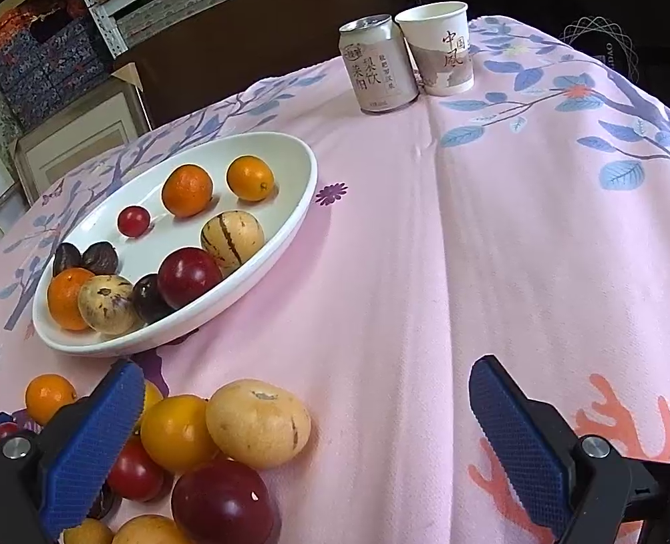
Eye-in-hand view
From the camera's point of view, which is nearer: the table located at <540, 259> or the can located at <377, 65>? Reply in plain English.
Measured from the camera, the closer of the table located at <540, 259> and the can located at <377, 65> is the table.

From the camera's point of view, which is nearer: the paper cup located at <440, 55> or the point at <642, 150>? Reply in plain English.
Measured from the camera, the closer of the paper cup located at <440, 55> and the point at <642, 150> is the point at <642, 150>.

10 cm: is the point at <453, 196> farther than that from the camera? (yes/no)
yes

